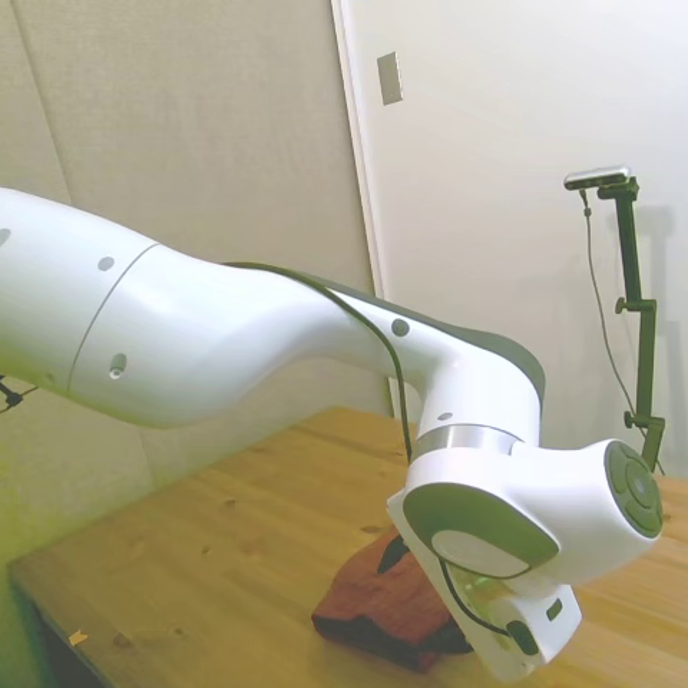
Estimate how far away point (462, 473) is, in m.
0.368
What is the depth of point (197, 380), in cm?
31.8
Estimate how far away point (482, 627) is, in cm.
51.1
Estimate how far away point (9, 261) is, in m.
0.294
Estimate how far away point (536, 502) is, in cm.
36.9
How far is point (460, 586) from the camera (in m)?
0.518
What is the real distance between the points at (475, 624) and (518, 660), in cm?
4.9
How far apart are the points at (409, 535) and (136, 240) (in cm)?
36.7
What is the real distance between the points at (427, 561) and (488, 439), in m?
0.215
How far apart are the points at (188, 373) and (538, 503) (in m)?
0.232
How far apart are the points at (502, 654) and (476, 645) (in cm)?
3.0
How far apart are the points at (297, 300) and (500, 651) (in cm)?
36.3
